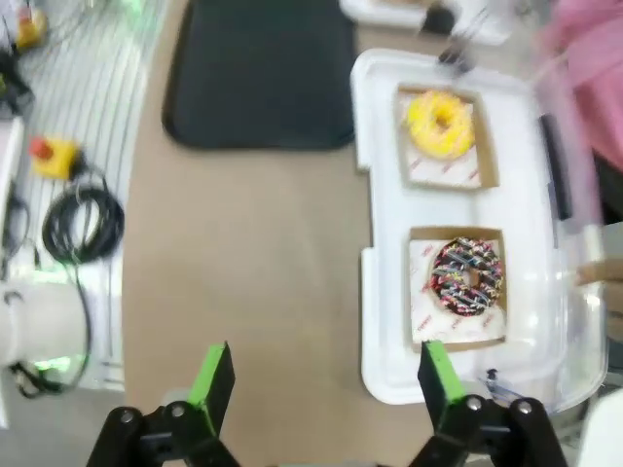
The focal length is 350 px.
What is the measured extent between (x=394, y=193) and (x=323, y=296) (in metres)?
0.136

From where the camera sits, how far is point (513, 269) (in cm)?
35.3

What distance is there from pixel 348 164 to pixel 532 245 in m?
0.236

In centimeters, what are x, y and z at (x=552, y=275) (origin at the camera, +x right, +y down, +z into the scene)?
(28.3, 3.6, 34.0)

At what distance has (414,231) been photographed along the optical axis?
1.162ft

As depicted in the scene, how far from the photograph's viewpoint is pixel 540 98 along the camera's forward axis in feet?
1.228

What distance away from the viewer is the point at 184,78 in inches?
16.14

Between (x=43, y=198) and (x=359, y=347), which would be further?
(x=43, y=198)

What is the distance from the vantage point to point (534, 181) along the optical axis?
0.365 m

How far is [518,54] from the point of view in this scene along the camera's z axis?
385mm

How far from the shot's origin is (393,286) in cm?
36.0

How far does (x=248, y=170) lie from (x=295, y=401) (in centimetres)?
26.0

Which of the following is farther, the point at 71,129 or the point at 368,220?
the point at 71,129

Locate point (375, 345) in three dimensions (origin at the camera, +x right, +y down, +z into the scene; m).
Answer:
(0.069, 0.100, 0.338)

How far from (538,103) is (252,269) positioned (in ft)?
1.397

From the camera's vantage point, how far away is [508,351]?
33.0 cm

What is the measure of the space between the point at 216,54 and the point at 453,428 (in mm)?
473

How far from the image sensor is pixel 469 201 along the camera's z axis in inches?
14.33

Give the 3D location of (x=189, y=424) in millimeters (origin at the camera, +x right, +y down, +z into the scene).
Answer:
(-33, 50, 87)

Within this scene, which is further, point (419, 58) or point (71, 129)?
point (71, 129)

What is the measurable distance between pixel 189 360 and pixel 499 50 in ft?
1.847
